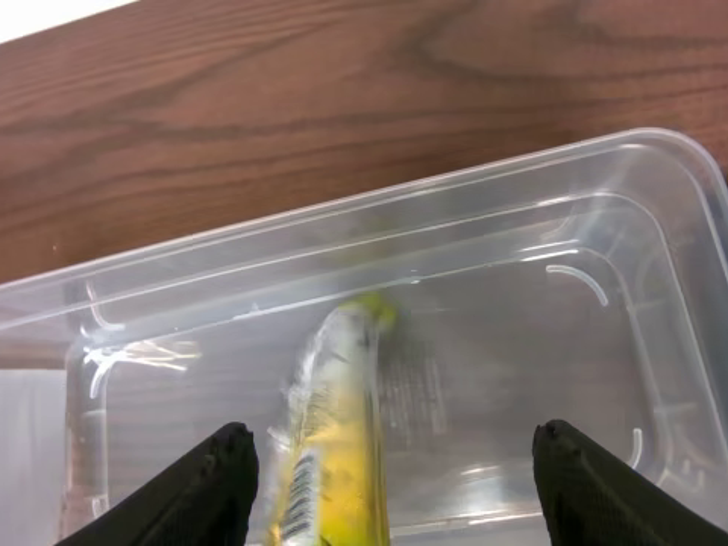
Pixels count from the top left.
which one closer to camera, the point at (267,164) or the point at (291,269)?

The point at (291,269)

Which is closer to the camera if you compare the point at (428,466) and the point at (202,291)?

The point at (428,466)

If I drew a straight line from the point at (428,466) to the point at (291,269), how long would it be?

4.4 in

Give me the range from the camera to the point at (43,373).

10.6 in

